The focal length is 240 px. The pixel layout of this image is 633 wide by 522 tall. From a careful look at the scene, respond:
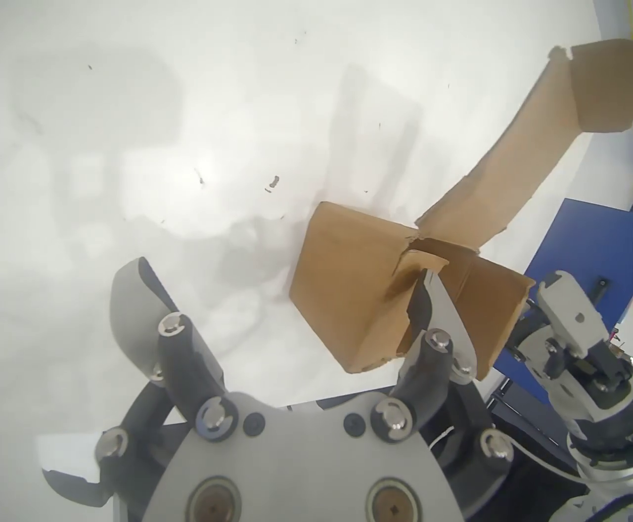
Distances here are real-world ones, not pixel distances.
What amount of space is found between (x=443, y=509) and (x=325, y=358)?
0.683 feet

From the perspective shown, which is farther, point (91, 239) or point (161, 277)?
point (161, 277)

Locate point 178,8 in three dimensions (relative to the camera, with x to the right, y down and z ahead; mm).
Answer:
(-61, -119, 100)

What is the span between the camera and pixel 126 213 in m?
0.122

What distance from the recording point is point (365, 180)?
0.185m

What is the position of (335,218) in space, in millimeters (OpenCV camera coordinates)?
(18, -27, 153)

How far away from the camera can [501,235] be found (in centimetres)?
32.9

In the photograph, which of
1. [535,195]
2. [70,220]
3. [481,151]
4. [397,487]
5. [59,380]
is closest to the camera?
[397,487]

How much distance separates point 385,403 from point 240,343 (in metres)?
0.151

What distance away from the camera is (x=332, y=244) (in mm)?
152

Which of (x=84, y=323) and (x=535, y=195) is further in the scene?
(x=535, y=195)

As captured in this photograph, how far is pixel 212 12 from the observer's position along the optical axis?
0.107m

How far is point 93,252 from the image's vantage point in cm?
12.1

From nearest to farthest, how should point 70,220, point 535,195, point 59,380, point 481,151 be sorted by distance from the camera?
point 70,220 < point 59,380 < point 481,151 < point 535,195

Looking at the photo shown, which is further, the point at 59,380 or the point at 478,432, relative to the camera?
the point at 59,380

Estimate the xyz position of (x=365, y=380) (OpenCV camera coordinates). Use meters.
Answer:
(0.077, 0.157, 0.307)

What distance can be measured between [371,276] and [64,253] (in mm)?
160

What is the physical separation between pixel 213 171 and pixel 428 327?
134mm

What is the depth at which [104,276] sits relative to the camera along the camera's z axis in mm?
127

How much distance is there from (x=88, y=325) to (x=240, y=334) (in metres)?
0.094

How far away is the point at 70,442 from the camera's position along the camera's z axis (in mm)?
152

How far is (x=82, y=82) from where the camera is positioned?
0.311 ft

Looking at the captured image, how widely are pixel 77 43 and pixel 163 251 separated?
10.3 centimetres
